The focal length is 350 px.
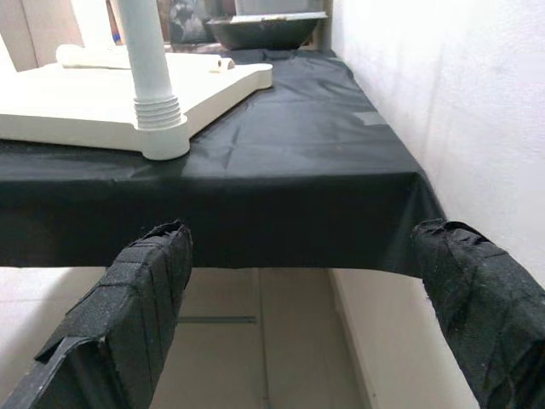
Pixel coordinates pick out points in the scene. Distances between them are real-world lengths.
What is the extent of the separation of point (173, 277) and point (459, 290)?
71 mm

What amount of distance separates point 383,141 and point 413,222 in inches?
4.22

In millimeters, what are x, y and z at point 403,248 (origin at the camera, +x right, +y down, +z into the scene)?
(123, 45, 318)

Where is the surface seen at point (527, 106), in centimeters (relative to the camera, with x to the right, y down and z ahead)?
(21.4, -7.9, 28.2)

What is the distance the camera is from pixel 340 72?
2.412 feet

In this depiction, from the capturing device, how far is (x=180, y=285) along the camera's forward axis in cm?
9.5

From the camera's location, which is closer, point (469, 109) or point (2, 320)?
point (469, 109)

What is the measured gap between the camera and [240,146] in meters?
0.38

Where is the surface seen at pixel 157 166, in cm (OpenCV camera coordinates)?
(-11.4, -3.4, 33.9)

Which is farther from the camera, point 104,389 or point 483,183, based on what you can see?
point 483,183

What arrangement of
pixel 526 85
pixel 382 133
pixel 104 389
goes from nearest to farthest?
pixel 104 389
pixel 526 85
pixel 382 133

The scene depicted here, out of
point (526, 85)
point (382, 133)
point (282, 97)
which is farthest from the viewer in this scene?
point (282, 97)

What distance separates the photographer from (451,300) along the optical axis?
0.08 m

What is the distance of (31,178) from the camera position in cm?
32.0

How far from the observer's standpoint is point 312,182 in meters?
0.32

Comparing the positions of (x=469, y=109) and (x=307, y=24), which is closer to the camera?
(x=469, y=109)

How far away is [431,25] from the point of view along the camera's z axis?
0.43m

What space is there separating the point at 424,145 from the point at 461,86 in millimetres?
108

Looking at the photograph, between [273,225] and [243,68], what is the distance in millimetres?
388

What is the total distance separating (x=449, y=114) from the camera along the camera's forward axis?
40.2 cm

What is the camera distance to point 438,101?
425 millimetres

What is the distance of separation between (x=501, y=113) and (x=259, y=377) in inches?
31.97

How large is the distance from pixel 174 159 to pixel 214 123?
122 mm
